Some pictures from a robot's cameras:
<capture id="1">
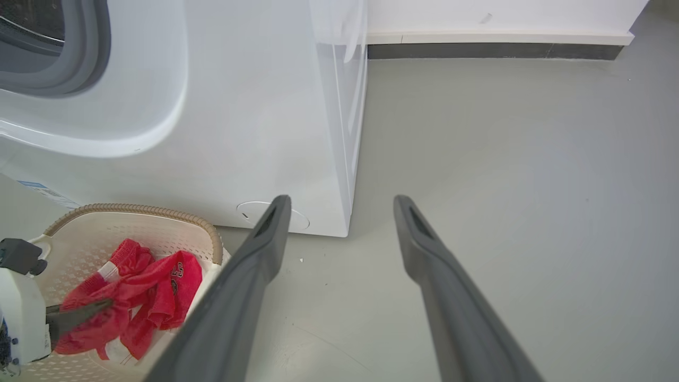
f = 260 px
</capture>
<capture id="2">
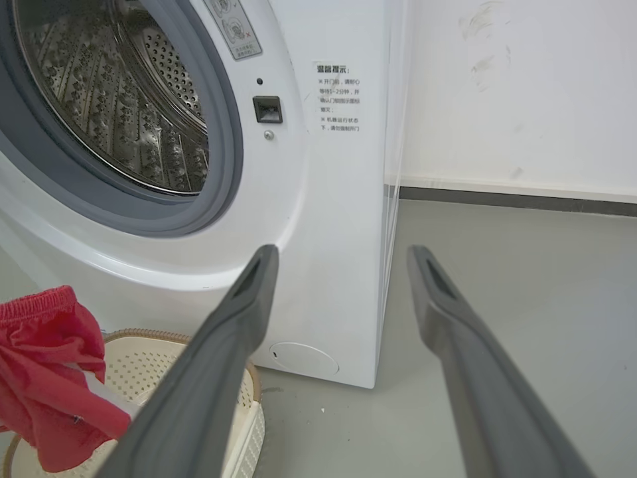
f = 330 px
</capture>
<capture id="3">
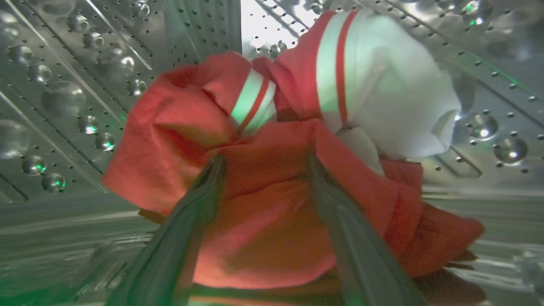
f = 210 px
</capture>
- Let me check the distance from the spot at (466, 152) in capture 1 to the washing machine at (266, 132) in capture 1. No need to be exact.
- About 472 mm, straight-line.
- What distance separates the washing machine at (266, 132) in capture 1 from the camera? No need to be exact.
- Roughly 247 mm from the viewpoint.
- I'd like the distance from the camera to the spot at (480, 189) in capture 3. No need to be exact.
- The depth is 217 mm.
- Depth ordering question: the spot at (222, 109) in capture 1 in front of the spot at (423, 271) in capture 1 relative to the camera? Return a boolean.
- false
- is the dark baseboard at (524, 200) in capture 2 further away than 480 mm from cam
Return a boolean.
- true
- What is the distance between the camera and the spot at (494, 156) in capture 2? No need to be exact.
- Maybe 821 mm.
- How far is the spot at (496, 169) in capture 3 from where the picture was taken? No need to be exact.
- The spot at (496, 169) in capture 3 sits about 206 mm away.
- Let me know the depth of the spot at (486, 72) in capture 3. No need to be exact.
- It's roughly 202 mm from the lens.
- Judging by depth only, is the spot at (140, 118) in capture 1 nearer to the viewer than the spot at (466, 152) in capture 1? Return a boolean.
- true
